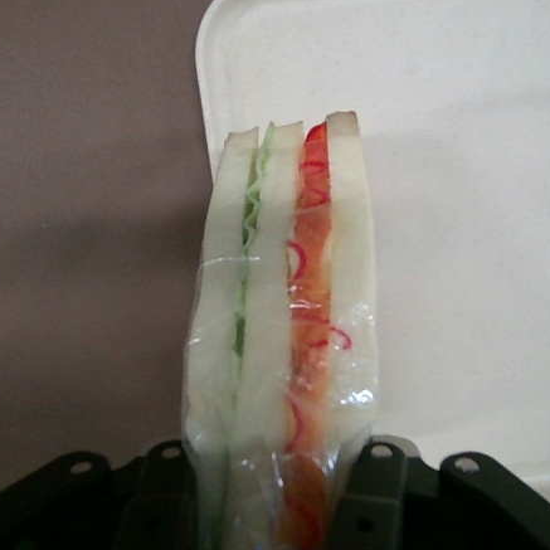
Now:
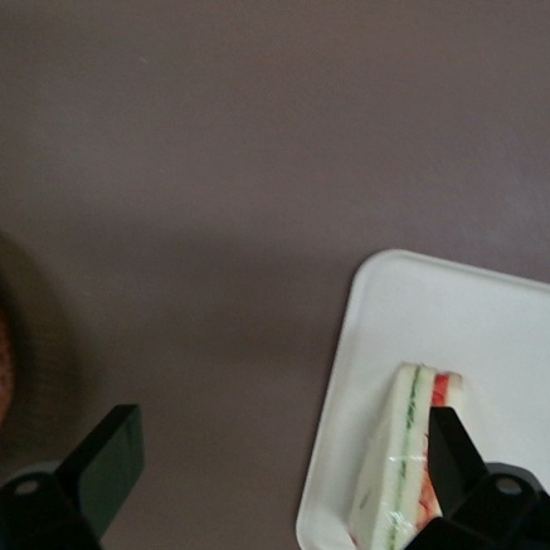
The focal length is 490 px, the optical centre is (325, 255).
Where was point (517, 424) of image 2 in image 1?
[540, 216]
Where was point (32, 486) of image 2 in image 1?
on the gripper
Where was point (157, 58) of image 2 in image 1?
out of view
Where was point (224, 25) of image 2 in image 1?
out of view
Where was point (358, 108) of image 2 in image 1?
out of view
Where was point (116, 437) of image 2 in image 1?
on the gripper
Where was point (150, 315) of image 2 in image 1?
out of view
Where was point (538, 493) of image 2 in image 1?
on the gripper
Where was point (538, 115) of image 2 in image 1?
out of view
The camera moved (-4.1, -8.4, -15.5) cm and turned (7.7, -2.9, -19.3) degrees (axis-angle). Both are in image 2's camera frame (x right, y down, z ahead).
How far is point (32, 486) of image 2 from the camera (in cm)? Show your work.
Same point in image 1: it moves with the camera, so can't triangulate
Estimated depth ≈ 10.3 cm
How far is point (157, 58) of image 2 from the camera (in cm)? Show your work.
Same point in image 1: out of view, so can't triangulate
Estimated depth ≈ 39.0 cm
